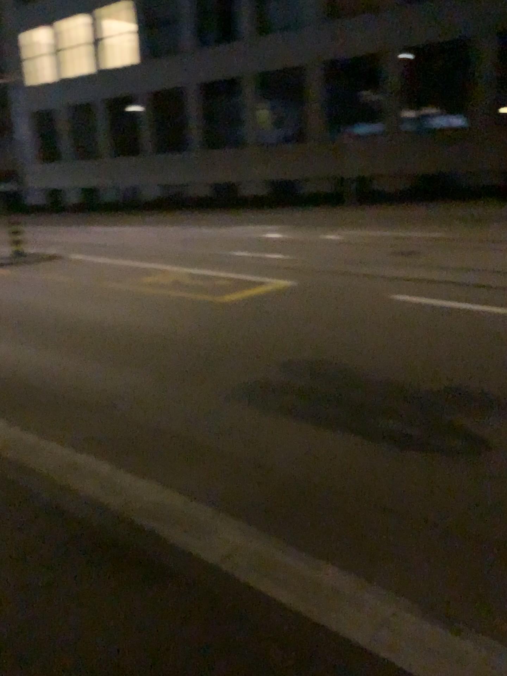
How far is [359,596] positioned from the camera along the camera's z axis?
220 cm

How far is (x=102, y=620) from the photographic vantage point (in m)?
2.08

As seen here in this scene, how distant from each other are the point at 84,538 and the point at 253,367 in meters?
2.43

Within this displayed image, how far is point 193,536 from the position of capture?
2.59 metres

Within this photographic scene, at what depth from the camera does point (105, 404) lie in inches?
174

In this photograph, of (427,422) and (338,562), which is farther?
(427,422)

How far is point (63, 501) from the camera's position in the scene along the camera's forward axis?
2918 mm

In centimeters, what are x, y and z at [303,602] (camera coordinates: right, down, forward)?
(20, 104, 216)

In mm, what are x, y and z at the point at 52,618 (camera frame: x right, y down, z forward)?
(-738, 1062, 2098)

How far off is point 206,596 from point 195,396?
2.36 metres

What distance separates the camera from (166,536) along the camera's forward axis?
2590mm

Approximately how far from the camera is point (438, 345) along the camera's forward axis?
15.7 ft

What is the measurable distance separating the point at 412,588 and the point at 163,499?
1278mm

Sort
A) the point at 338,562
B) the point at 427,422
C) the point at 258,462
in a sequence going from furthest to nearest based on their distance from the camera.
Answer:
the point at 427,422 → the point at 258,462 → the point at 338,562

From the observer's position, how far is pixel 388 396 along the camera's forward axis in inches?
161

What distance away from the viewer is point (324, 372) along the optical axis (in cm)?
457

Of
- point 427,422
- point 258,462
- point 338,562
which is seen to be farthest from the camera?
point 427,422

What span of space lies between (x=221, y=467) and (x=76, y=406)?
59.6 inches

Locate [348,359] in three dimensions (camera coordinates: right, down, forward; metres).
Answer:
(0.80, 0.24, 4.71)

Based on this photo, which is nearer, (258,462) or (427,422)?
(258,462)

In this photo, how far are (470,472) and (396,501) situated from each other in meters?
0.58

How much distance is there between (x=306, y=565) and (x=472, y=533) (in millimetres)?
893
